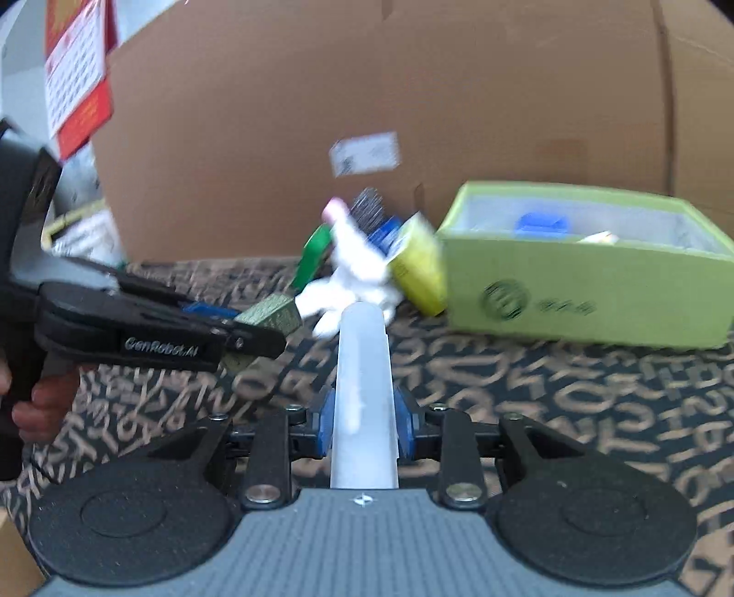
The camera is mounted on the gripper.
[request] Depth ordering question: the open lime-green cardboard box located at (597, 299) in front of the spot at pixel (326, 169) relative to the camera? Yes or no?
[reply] yes
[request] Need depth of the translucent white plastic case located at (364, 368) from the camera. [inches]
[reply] about 6.0 inches
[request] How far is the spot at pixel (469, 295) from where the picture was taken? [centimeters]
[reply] about 25.8 centimeters
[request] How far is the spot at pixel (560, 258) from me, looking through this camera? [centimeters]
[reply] about 21.0 centimeters
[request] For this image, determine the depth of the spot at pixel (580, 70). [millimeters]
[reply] about 246 millimeters
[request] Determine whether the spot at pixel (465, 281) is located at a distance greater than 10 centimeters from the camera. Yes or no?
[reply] yes
